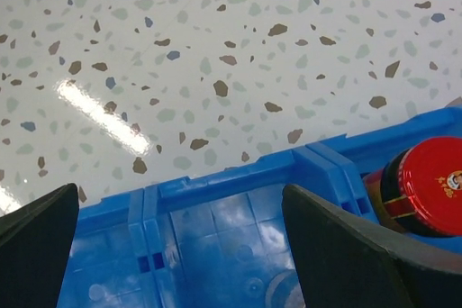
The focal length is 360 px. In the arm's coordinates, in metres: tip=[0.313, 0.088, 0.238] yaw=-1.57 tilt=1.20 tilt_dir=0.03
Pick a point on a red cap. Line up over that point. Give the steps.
Red cap: pixel (425, 184)
Where the gripper would land: (196, 237)
Offset right in the image ≈ 0.153 m
Offset up in the image ≈ 0.021 m
Image right, in the arm's axes = (cos(yaw), sin(yaw)) = (cos(-1.57), sin(-1.57)) = (0.001, -1.000)
Image up, in the arm's axes = (-sin(yaw), cos(yaw)) = (1.000, 0.001)
Move = offset right · image right + offset up · image up = 0.153 · (0.001, -1.000) + 0.021 · (1.000, 0.001) = (0.021, -0.153) m
New position = tip + move = (0.313, 0.088) + (0.021, -0.153) = (0.334, -0.065) m
Distance to move = √(0.021² + (-0.153)²) = 0.154 m
Lined up before the move (within 0.02 m)? 0.154 ≥ 0.02, so no
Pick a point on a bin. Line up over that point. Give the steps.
Bin: pixel (248, 235)
Where the gripper would land: (196, 237)
Offset right in the image ≈ 0.052 m
Offset up in the image ≈ 0.001 m
Image right, in the arm's axes = (cos(yaw), sin(yaw)) = (cos(-1.57), sin(-1.57)) = (0.001, -1.000)
Image up, in the arm's axes = (-sin(yaw), cos(yaw)) = (1.000, 0.001)
Move = offset right · image right + offset up · image up = 0.052 · (0.001, -1.000) + 0.001 · (1.000, 0.001) = (0.001, -0.052) m
New position = tip + move = (0.313, 0.088) + (0.001, -0.052) = (0.314, 0.036) m
Distance to move = √(0.001² + (-0.052)²) = 0.052 m
Lined up before the move (within 0.02 m)? 0.052 ≥ 0.02, so no
